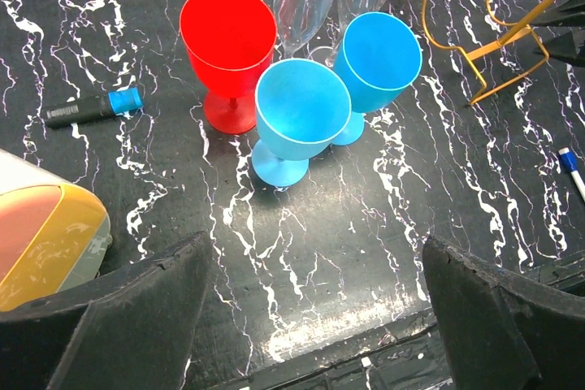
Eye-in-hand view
the red cup seen at column 228, row 30 sideways correction	left by 9.1 centimeters
tool tip to the red cup seen at column 228, row 30 along axis	27.0 centimeters
